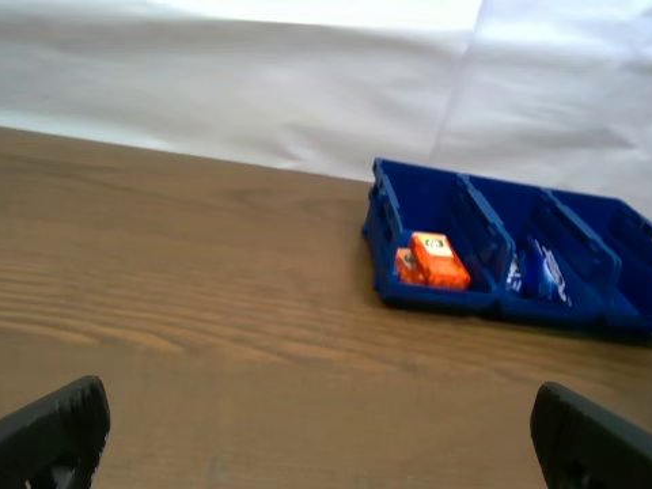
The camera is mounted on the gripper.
camera-to-orange candy at (432,261) distance	38.6 cm
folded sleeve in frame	no
